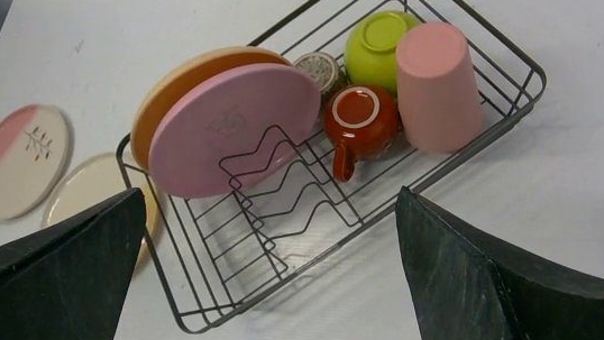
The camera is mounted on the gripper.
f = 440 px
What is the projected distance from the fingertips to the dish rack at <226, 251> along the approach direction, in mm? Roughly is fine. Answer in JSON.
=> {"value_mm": 165}
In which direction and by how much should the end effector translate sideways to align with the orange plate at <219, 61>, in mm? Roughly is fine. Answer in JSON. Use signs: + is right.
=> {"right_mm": -56}
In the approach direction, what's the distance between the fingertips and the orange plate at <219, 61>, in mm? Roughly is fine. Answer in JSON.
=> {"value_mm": 240}
